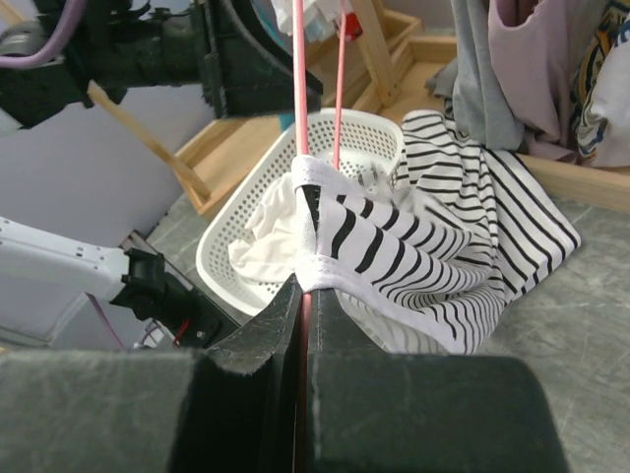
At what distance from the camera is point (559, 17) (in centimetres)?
34.6

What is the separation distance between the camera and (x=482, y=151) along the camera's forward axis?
0.525 metres

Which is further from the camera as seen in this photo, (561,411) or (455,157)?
(455,157)

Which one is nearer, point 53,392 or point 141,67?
point 53,392

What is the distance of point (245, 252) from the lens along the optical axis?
0.643 metres

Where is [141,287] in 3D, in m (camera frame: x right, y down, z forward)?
(-0.262, 0.076, 0.559)

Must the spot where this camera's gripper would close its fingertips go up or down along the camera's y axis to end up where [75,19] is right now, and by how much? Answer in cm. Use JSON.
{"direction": "up", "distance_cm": 18.3}

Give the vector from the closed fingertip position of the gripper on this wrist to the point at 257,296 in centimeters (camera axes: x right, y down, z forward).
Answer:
(-9.8, 8.0, 46.8)

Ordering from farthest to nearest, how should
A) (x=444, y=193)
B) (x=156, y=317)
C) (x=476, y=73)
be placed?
(x=156, y=317), (x=444, y=193), (x=476, y=73)

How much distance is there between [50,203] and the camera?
747 mm

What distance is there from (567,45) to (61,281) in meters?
0.654

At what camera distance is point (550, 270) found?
1.505ft

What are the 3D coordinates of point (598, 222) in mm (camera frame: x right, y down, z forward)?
(340, -15, 470)

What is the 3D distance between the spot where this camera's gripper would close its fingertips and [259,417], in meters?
0.095

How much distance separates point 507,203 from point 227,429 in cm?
52.2

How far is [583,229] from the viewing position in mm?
474

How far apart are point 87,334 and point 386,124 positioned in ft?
2.281

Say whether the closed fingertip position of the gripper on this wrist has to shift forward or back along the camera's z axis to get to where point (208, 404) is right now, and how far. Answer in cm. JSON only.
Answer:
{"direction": "back", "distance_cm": 11.2}

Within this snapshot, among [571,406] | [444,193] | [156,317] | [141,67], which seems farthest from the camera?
[156,317]

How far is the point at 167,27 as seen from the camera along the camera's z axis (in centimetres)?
31.6

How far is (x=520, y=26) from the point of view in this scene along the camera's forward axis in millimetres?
309

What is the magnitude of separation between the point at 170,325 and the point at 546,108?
62.1cm

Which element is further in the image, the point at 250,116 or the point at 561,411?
the point at 561,411

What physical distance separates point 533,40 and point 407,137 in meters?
0.242

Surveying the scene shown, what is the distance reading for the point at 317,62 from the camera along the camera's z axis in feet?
2.885

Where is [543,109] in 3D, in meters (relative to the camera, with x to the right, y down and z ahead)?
(0.249, -0.140, 0.430)

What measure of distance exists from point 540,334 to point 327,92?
0.575 metres
